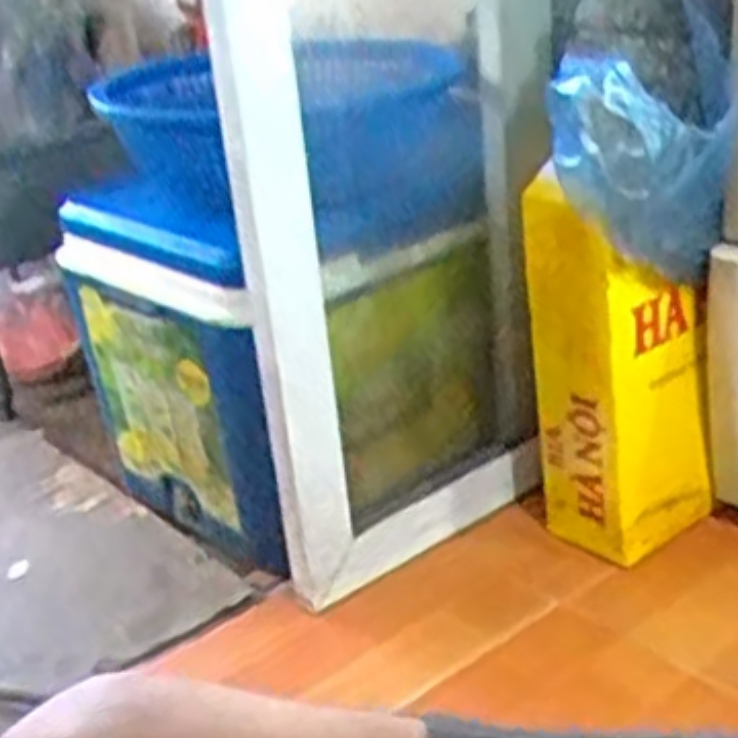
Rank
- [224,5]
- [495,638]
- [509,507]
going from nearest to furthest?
[224,5] < [495,638] < [509,507]

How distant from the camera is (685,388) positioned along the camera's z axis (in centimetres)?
122.4

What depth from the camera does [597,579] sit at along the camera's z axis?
1223 millimetres

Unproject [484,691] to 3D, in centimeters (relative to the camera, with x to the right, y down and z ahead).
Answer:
(10.9, 30.4, 110.9)

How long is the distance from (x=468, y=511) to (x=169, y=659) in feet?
1.194

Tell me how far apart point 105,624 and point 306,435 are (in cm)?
30.6

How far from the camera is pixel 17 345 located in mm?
1682

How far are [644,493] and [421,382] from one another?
0.862 feet

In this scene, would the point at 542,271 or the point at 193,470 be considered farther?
the point at 193,470

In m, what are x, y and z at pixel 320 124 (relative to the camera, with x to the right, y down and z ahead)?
(-0.043, -0.216, 1.073)

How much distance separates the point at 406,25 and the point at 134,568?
64.3cm

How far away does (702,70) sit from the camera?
109.8cm

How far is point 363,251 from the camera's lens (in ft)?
3.882

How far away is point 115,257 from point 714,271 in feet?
2.052

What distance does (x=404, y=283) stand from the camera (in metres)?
1.259

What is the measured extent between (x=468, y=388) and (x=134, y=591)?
430 millimetres

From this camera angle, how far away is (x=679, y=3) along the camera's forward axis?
1.096 meters

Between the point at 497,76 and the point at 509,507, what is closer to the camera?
the point at 497,76

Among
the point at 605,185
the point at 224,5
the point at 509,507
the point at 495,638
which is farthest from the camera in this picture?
the point at 509,507

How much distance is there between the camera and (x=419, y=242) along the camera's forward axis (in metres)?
1.276

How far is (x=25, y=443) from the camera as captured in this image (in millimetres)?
1580

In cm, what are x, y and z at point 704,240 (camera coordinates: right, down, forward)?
(31.4, -11.9, 113.6)

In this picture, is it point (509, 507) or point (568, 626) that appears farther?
point (509, 507)
